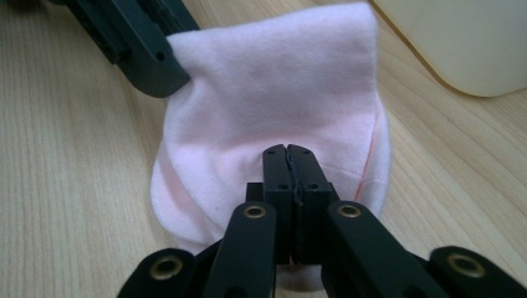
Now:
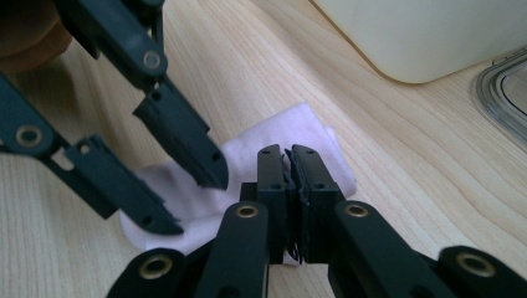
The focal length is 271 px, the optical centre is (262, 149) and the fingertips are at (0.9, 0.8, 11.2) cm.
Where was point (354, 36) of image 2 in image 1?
[415, 38]
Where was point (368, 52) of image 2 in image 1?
[429, 57]
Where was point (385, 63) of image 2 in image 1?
[447, 71]
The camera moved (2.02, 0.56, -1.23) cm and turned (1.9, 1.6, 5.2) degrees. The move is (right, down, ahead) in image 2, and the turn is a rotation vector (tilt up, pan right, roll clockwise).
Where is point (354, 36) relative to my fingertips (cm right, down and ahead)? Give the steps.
Match in image 1: (415, 38)
Lens distortion: small
With the camera's turn undone = (415, 38) rotated by (-1.9, -1.6, -5.2) degrees = (393, 37)
Disparity in x = 393 − 354 = 39 px
Pixels from centre = 393 − 262 = 131 px
Depth = (focal length × move right − pixels from centre × move ahead) ÷ disparity = (271 × 2.02 − 131 × (-1.23)) ÷ 39 = (547.42 − (-161.13)) ÷ 39 = 708.55 ÷ 39 = 18.2 cm
Right of the camera ≈ 6.3 cm
Down from the camera ≈ -7.7 cm
From the fingertips = (right, down, depth) − fingertips = (6.3, -7.7, 18.2) − (0.9, 0.8, 11.2) = (5.4, -8.5, 7.0) cm
Between the fingers? no
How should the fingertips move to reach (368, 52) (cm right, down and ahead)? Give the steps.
Match in image 1: (429, 57)
Lens distortion: small
With the camera's turn undone = (429, 57) rotated by (-1.9, -1.6, -5.2) degrees = (409, 54)
Disparity in x = 409 − 368 = 41 px
Pixels from centre = 409 − 262 = 147 px
Depth = (focal length × move right − pixels from centre × move ahead) ÷ disparity = (271 × 2.02 − 147 × (-1.23)) ÷ 41 = (547.42 − (-180.81)) ÷ 41 = 728.23 ÷ 41 = 17.8 cm
Right of the camera = (x − centre x) × depth ÷ focal length = (368 − 262) × 17.8 ÷ 271 = 7.0 cm
Down from the camera = (y − centre y) × depth ÷ focal length = (52 − 149) × 17.8 ÷ 271 = -6.4 cm
From the fingertips = (right, down, depth) − fingertips = (7.0, -6.4, 17.8) − (0.9, 0.8, 11.2) = (6.1, -7.2, 6.6) cm
Between the fingers? no
